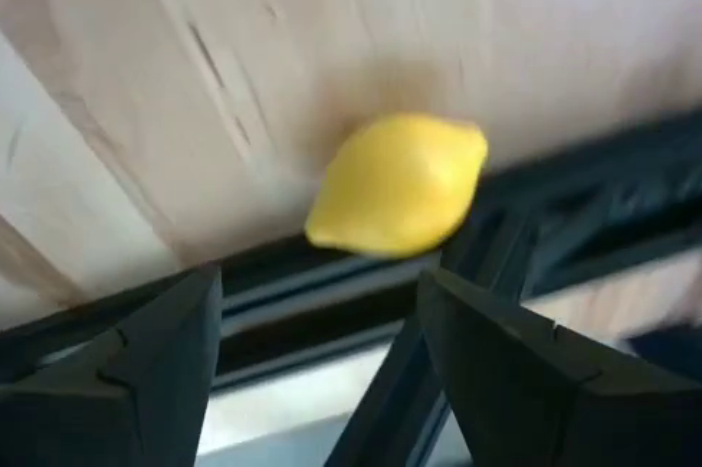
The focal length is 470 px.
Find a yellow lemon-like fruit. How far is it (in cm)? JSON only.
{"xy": [394, 199], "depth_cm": 15.1}
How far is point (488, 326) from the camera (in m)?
0.081
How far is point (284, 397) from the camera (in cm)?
28.4
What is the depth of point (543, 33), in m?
0.147
